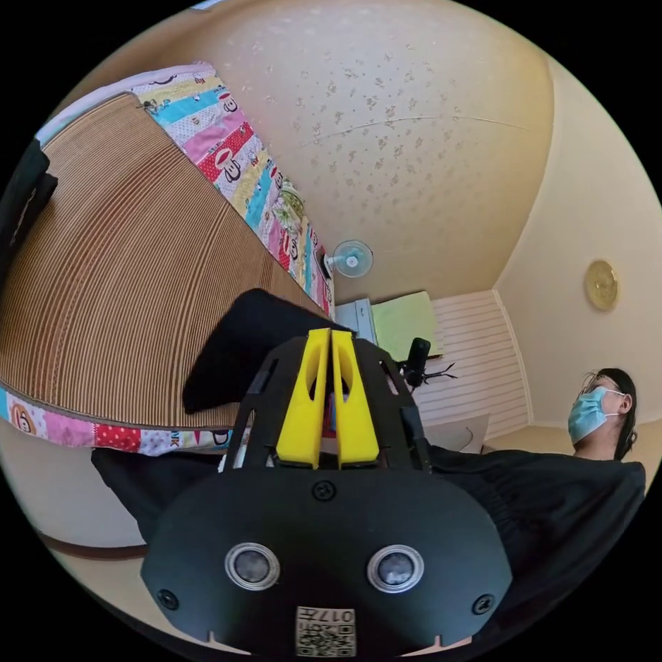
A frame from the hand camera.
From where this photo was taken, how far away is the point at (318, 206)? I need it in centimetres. 155.0 centimetres.
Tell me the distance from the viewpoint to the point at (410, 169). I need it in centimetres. 122.2 centimetres.
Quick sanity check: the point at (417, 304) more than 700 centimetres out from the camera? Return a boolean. False
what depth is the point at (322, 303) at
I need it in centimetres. 163.6 centimetres.
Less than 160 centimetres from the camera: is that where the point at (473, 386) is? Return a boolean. False
